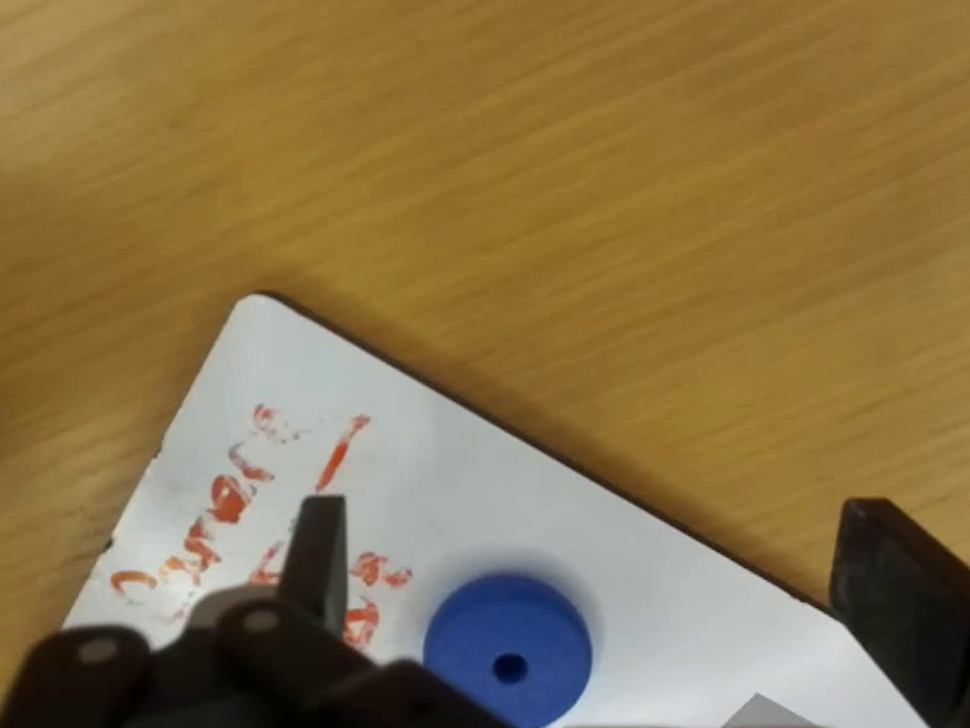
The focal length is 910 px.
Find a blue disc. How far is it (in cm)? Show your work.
Pixel: (509, 651)
Endpoints: (447, 600), (583, 690)
Span in pixels = sqrt((583 - 447)^2 + (690 - 600)^2) = 163 px
Physical span: about 3.7 cm
Distance = focal length * physical span / span in pixels = 910 * 3.7 / 163 = 20.7 cm
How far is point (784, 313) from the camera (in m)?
0.19
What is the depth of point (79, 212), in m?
0.19
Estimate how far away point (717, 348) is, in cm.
19.7
